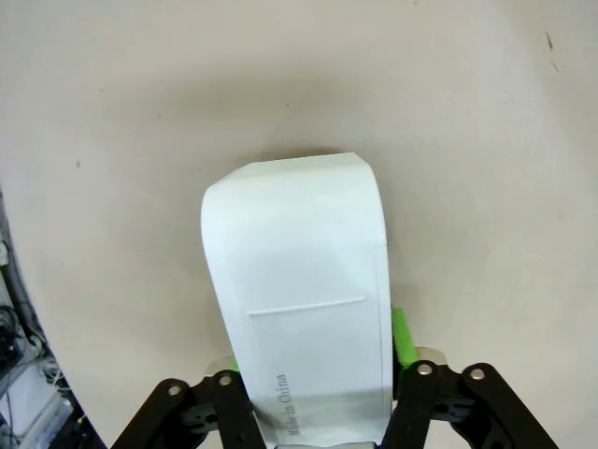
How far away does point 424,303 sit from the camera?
0.551ft

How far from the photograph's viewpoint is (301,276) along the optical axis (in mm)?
87

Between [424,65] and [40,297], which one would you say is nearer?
[424,65]

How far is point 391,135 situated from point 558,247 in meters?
0.121

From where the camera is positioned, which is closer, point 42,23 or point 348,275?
point 348,275

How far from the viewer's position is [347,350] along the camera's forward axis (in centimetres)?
9.5

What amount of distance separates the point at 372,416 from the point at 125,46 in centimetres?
19.2

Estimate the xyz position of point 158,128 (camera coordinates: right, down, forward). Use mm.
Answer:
(-66, -48, 146)

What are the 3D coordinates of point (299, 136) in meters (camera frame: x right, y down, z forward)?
(0.000, -0.041, 0.145)

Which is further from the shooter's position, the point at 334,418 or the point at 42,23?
the point at 42,23

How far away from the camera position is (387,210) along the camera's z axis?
0.154 meters

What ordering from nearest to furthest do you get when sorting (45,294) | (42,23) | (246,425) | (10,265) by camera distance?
(246,425) < (42,23) < (45,294) < (10,265)

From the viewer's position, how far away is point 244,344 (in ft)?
0.309

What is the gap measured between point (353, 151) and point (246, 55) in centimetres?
6.4

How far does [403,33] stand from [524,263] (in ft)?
0.444

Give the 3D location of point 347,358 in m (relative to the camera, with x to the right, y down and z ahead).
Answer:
(0.014, 0.039, 0.096)

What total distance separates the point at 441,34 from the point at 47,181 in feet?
0.723

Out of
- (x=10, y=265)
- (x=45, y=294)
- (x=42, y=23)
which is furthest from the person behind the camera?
(x=10, y=265)

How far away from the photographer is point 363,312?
91 mm

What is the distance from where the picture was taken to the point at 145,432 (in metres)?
0.077

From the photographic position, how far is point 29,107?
5.64 inches

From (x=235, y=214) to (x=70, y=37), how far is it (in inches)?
6.03

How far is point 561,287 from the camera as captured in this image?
162 mm
